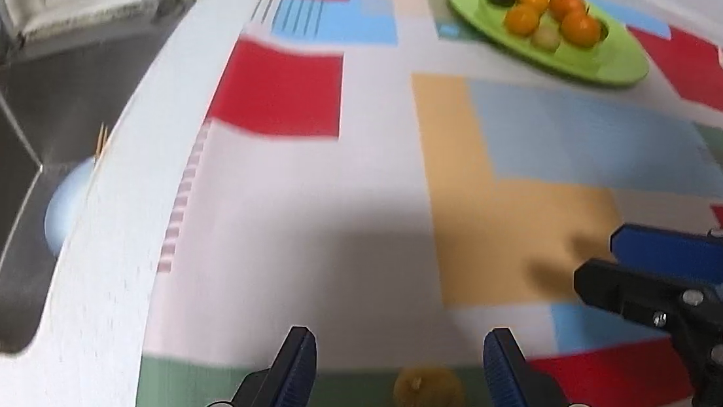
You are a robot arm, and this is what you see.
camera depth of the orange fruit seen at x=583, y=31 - 0.324 m.
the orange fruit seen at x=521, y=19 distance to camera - 0.314 m.
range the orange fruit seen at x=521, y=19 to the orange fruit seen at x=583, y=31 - 0.069 m.
